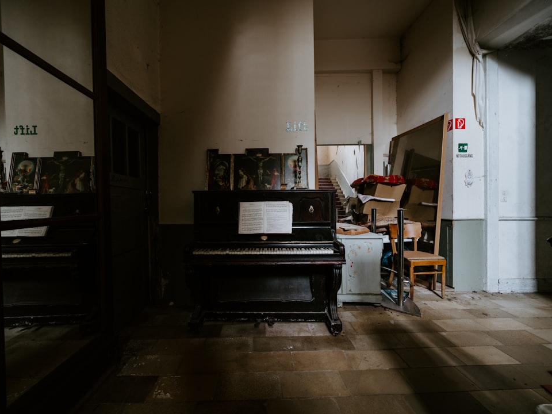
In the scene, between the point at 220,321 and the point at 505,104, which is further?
the point at 505,104

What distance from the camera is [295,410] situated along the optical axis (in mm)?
1517

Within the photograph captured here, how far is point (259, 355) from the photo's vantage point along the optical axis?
2054mm

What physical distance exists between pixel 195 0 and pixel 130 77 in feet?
5.10

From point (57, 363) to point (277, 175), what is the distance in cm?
257

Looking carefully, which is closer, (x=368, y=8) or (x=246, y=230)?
(x=246, y=230)

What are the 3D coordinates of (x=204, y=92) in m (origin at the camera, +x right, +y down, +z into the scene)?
(-0.97, -1.52, 3.08)

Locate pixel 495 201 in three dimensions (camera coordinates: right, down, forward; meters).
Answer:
(3.25, -0.08, 3.65)

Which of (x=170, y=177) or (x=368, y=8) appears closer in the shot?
(x=170, y=177)

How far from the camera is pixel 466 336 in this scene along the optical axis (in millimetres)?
2438

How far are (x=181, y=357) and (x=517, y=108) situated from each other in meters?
5.48

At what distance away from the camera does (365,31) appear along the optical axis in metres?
4.88

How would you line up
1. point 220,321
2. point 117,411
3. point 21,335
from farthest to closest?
point 220,321, point 21,335, point 117,411

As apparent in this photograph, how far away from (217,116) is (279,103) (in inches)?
33.1

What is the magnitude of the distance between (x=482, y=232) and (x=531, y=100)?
6.88 feet

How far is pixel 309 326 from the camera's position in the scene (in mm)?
2553

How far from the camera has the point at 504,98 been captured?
3.67 meters

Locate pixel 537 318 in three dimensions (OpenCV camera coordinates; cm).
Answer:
(302, 129, 286)

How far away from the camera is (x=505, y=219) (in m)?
3.68

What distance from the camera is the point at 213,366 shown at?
1.91 m

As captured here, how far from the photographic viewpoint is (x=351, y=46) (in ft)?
16.7

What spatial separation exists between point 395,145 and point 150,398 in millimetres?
5520

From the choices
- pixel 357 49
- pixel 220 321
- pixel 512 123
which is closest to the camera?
pixel 220 321
